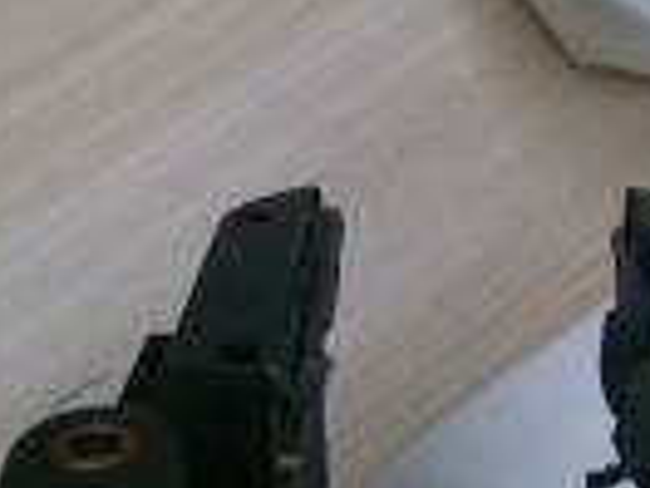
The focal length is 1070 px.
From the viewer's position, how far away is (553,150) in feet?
0.532

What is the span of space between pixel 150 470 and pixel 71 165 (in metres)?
0.088

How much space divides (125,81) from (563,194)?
0.223 feet

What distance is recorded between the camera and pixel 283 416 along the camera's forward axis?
7.9 cm

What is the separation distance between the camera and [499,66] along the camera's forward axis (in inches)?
6.68

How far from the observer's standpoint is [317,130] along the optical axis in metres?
0.160

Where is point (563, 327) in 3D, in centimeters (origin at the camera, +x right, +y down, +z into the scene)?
(3.3, 1.2, 14.7)

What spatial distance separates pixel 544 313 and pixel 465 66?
4.4 cm

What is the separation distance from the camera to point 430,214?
154 millimetres

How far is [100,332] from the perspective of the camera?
14.1cm

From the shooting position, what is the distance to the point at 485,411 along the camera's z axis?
136 millimetres

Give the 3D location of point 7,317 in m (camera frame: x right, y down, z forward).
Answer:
(-0.041, 0.010, 0.141)

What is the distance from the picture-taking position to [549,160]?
16.1 centimetres

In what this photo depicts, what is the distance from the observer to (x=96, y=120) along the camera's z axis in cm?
15.7

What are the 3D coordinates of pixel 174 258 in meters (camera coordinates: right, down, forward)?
(-0.020, 0.002, 0.147)
